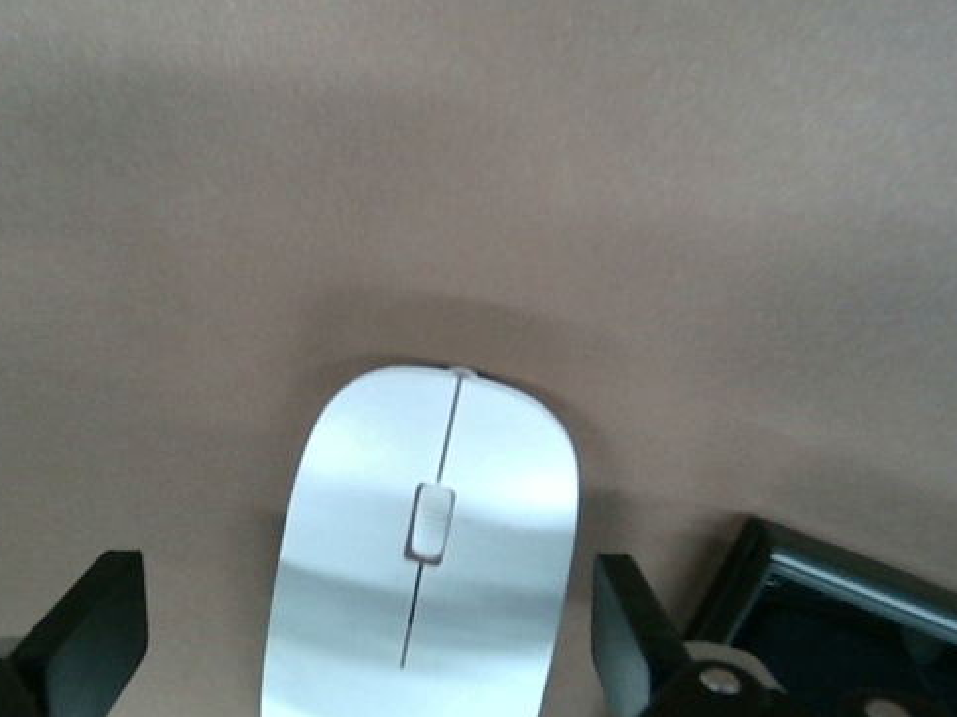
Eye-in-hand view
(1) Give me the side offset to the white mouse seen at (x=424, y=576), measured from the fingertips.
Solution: Right: 12 mm.
